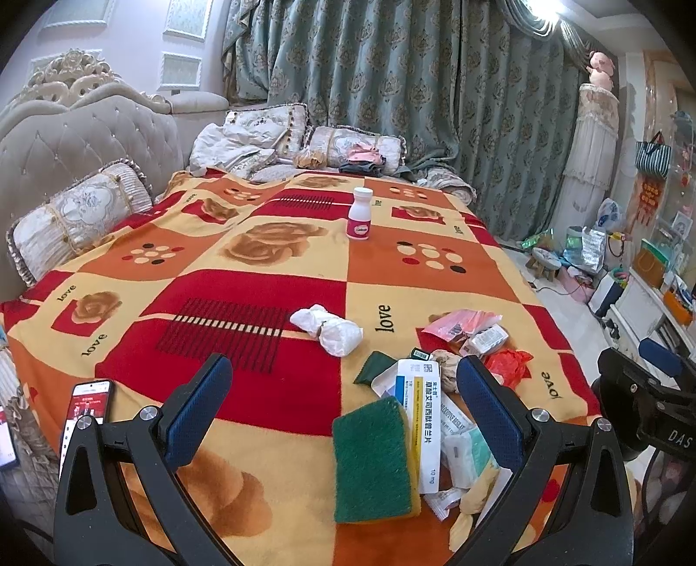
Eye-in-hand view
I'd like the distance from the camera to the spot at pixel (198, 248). 57.5 cm
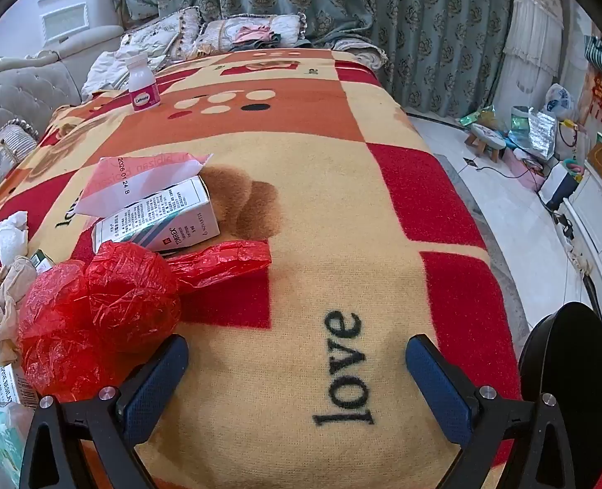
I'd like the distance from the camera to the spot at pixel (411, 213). 16.0 cm
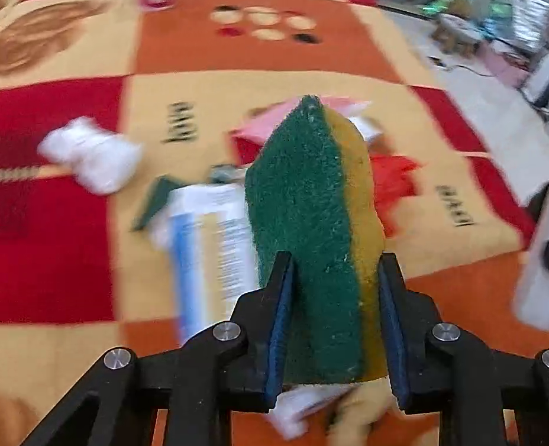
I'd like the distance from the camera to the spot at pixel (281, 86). 36.9 cm
